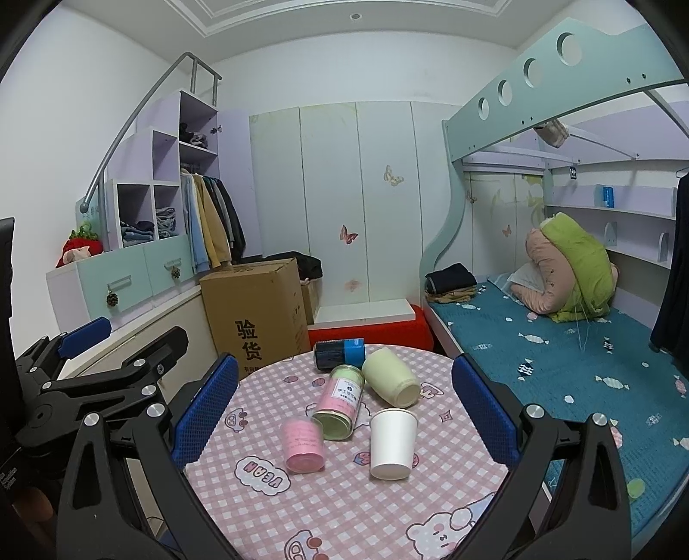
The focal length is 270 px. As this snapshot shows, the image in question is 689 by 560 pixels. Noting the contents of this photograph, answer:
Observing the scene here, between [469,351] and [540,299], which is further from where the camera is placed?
[540,299]

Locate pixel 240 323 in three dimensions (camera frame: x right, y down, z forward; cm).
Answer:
(-50.4, 21.2, 121.6)

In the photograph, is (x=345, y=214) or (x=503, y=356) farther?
(x=345, y=214)

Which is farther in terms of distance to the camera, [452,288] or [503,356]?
[452,288]

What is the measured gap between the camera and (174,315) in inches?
38.78

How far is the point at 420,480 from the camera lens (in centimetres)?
27.1

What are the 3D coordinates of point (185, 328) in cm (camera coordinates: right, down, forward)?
(-73.1, 22.3, 105.4)

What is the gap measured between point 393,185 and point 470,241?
2.262 feet

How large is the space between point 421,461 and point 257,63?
242.7 cm

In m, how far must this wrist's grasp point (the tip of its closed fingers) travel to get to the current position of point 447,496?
0.291

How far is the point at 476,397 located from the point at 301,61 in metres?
2.238

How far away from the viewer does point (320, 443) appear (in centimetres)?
32.3

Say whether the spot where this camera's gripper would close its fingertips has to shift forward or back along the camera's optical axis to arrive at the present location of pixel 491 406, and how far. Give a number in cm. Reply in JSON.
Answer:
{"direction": "back", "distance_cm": 5.4}

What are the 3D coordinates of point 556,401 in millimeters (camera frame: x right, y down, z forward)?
(710, 407, 609)

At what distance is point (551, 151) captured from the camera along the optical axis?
141.7 cm

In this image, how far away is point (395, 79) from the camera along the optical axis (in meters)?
1.519

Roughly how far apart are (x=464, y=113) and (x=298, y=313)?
58.56 inches

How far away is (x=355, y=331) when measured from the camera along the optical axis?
1592 mm

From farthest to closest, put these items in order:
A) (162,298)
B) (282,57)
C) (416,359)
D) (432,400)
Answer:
1. (282,57)
2. (162,298)
3. (416,359)
4. (432,400)

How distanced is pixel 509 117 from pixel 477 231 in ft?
3.410

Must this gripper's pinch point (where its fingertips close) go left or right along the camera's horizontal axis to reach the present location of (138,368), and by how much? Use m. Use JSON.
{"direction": "left", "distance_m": 0.097}

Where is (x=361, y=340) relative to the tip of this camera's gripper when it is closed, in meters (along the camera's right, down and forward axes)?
(0.037, 0.096, 0.445)

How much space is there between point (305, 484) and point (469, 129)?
5.471 ft

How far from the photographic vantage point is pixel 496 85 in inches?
31.60

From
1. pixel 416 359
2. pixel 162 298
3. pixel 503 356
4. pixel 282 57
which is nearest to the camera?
pixel 416 359

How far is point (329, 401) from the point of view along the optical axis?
0.383 meters

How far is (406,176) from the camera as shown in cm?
169.9
